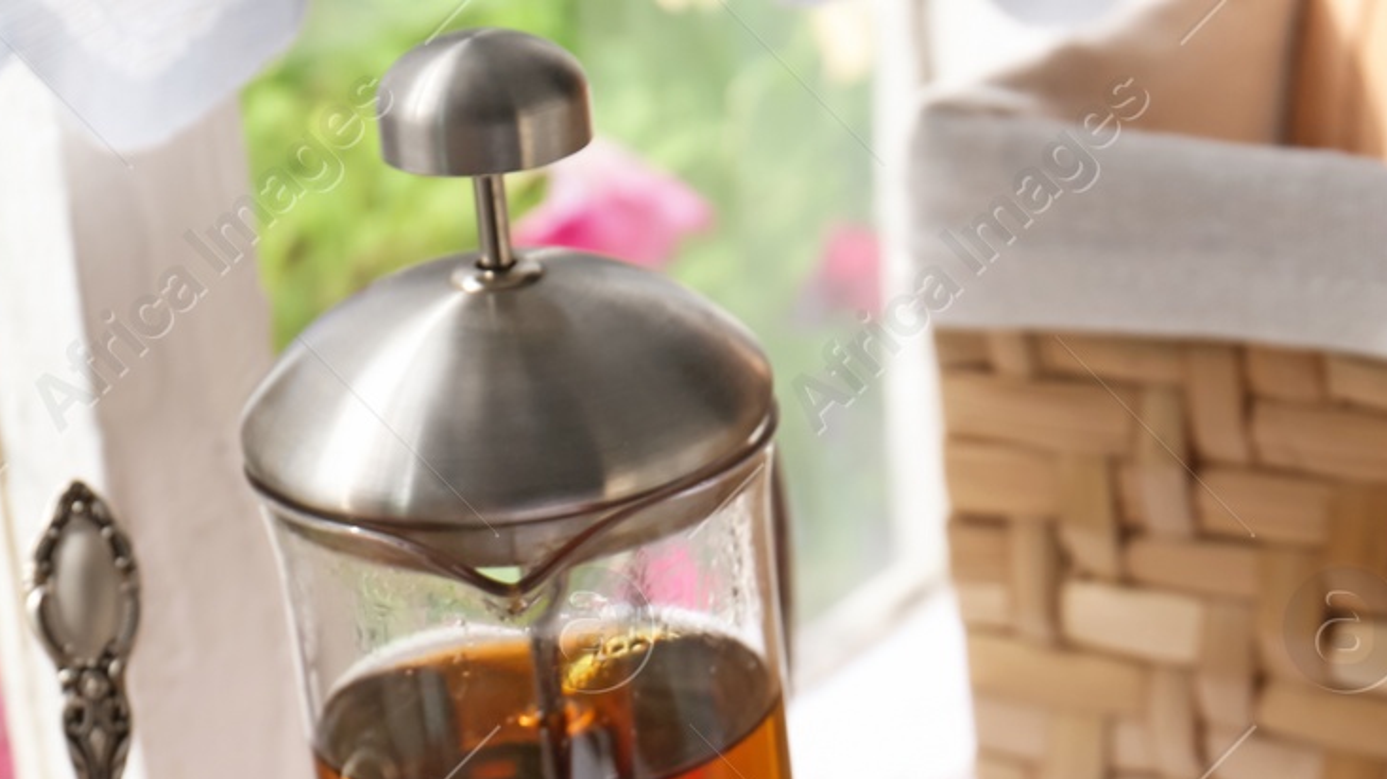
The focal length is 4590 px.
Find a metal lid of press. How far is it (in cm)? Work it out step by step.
Location: (499, 354)
Edge pixels: (480, 566), (535, 40)
Size in pixels = √((535 - 480)² + (566 - 40)²) = 529 px
Actual size ≈ 8.1 cm
Distance from the camera = focal length × actual size / size in pixels = 4590 × 8.1 / 529 = 70.3 cm
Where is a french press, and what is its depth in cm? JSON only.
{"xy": [545, 717], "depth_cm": 73.4}
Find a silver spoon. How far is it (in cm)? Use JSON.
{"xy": [87, 670], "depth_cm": 74.7}
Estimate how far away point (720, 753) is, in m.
0.74
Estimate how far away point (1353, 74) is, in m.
0.87
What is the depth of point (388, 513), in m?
0.70
